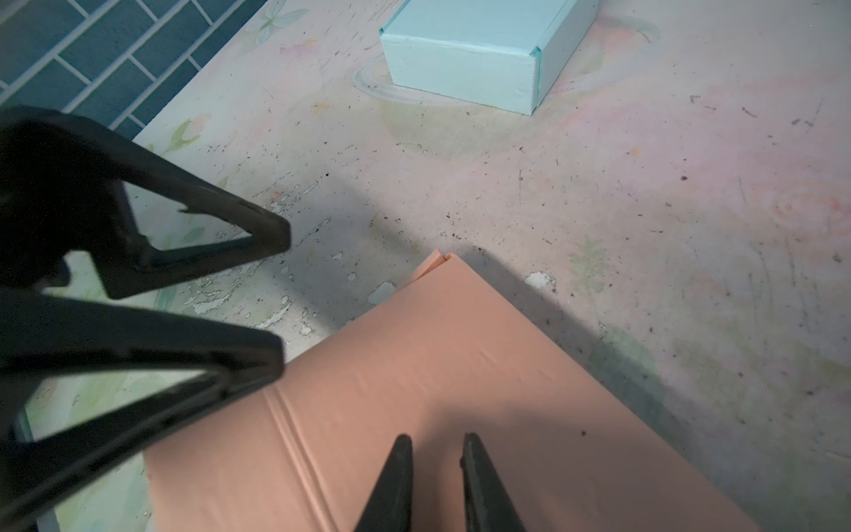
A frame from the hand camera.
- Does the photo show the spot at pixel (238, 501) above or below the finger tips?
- Below.
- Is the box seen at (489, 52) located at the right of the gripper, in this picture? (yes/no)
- Yes.
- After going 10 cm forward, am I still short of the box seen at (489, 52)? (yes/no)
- Yes.
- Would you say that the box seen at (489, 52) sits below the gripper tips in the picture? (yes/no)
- No.
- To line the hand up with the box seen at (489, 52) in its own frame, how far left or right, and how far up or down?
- Right: 4.4 cm, then up: 12.7 cm.
